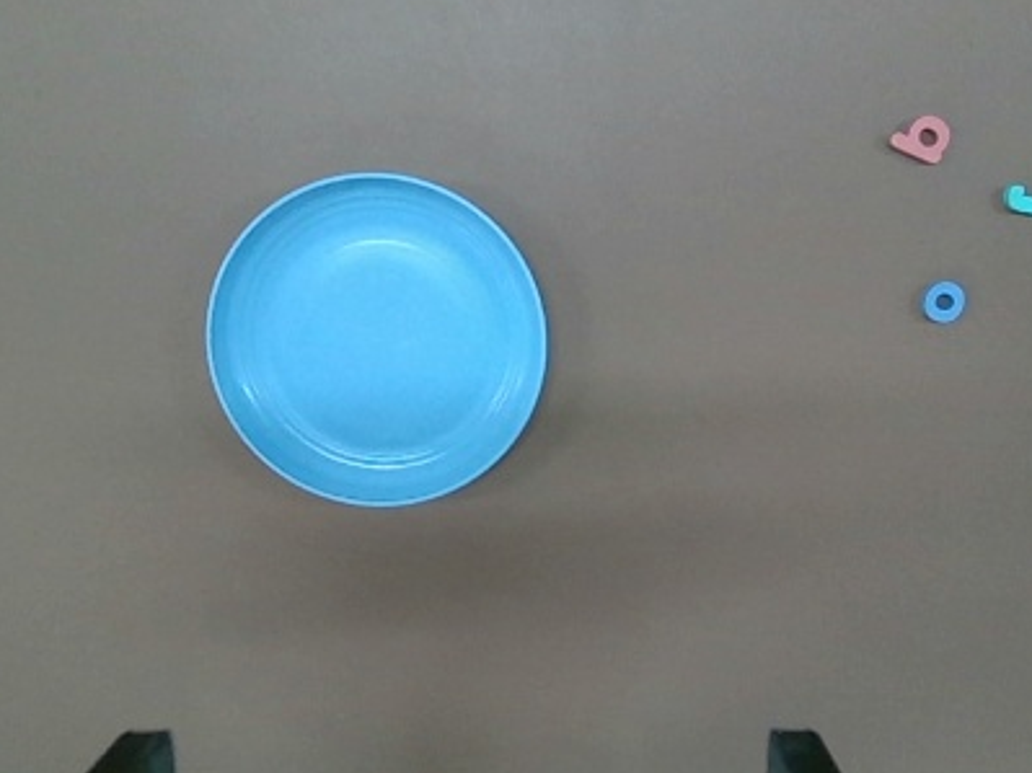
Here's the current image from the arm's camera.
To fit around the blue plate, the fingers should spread 19.7 centimetres.
